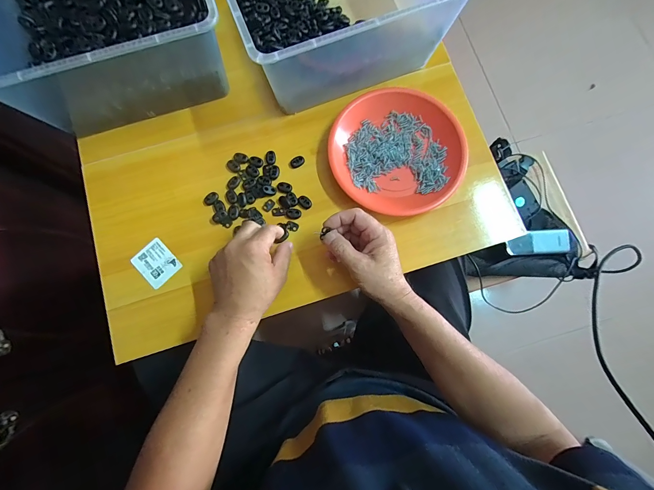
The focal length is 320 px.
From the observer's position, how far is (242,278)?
35.5cm

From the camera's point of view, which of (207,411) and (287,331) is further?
(287,331)

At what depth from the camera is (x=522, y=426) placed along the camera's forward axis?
0.342 m

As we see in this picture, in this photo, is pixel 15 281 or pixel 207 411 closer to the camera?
pixel 207 411

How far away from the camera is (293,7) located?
19.69 inches

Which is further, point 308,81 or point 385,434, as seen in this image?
point 308,81

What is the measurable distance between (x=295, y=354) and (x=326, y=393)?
13.2 cm

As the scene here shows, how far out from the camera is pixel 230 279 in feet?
1.167

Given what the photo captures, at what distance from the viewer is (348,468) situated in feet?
0.929

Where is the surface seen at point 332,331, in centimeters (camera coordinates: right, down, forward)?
(1.6, 25.6, 93.0)

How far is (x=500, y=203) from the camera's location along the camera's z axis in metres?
0.455

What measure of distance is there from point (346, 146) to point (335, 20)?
220mm

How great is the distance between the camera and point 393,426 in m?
0.334

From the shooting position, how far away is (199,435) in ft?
1.010

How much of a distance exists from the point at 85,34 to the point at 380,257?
496mm

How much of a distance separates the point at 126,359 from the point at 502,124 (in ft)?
4.127

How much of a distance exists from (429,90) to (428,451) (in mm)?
507

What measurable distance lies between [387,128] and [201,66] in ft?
0.914

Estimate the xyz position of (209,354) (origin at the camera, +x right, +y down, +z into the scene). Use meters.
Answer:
(-0.127, 0.118, 0.339)

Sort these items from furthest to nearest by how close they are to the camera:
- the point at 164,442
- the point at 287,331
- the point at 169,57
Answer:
the point at 287,331 > the point at 169,57 > the point at 164,442

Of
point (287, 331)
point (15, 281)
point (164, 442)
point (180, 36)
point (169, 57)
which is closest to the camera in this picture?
point (164, 442)

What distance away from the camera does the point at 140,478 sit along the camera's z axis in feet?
0.958

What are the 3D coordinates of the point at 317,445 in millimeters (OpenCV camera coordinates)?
(-10, 215, 339)
